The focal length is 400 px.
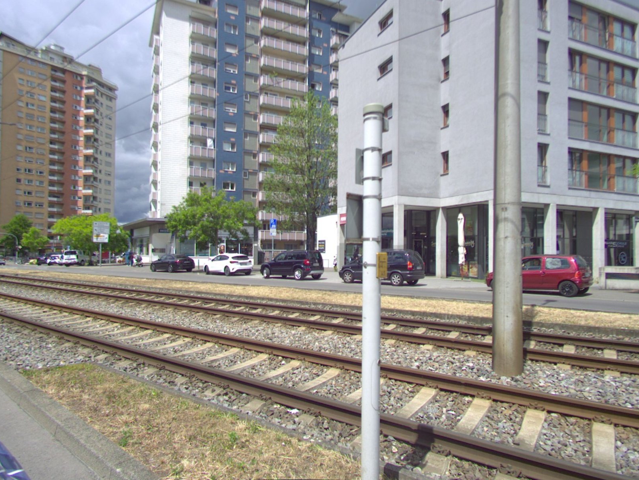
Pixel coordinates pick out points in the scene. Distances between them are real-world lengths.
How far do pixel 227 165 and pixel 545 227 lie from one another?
43268 millimetres

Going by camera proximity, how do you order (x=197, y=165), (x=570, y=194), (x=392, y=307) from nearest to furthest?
(x=392, y=307), (x=570, y=194), (x=197, y=165)

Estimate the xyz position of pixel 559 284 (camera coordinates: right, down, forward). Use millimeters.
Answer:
(8308, 1505, 14290)

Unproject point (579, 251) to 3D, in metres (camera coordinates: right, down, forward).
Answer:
(17.06, 0.73, 27.13)

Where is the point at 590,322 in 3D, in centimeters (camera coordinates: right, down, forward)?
(552, 163, 845)

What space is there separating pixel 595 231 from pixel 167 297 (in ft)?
79.0

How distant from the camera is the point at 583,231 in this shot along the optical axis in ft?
89.6

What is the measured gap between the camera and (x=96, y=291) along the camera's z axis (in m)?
16.7

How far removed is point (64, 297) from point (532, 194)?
888 inches

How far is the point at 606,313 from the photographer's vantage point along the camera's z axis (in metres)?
9.60

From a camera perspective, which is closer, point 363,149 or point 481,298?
point 363,149

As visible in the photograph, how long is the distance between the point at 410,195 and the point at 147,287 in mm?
15091

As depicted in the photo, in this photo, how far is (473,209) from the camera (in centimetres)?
2569

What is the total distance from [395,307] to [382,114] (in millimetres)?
8751

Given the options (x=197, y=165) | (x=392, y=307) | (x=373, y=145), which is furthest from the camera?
(x=197, y=165)

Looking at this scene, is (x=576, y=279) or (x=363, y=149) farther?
(x=576, y=279)

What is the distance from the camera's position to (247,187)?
57.3m

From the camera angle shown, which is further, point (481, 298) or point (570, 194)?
point (570, 194)

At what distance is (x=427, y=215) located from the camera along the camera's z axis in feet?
91.4

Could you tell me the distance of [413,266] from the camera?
18.2m

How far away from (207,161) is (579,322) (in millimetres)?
53391

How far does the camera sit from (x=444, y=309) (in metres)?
10.6

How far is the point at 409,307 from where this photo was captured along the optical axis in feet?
35.4
